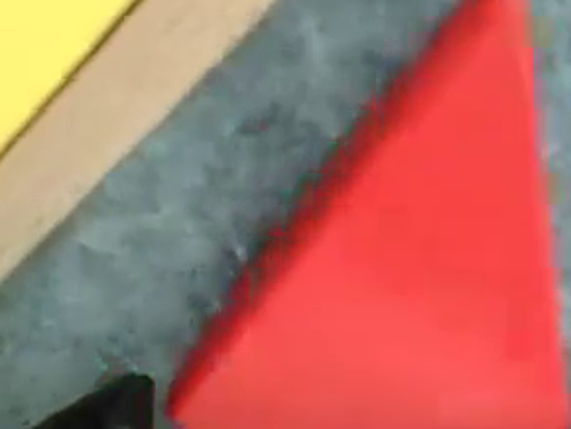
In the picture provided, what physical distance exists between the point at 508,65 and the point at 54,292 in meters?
0.062

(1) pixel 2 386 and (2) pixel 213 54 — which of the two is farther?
(1) pixel 2 386

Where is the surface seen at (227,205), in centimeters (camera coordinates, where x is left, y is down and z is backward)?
(0.7, -0.1, -10.8)

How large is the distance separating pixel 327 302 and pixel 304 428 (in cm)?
2.0

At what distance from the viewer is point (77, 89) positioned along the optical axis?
0.091 m

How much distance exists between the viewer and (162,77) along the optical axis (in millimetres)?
91

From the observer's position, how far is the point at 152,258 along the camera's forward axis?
11.1 cm

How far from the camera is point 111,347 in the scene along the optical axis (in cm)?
11.7

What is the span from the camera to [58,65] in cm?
9.0

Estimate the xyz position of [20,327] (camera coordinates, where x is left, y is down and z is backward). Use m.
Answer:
(0.035, 0.015, -0.116)

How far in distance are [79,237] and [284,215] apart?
0.085 ft

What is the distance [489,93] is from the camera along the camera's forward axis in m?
0.092

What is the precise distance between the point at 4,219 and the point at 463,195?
5.1cm

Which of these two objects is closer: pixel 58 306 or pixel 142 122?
pixel 142 122

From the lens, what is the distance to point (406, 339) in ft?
0.345

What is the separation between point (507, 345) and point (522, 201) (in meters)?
0.019

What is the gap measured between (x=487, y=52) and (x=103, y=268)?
53 mm

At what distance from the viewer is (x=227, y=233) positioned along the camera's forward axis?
0.110 m

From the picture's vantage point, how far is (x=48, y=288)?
0.113 m

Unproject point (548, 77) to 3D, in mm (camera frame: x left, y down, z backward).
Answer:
(-29, -15, -101)
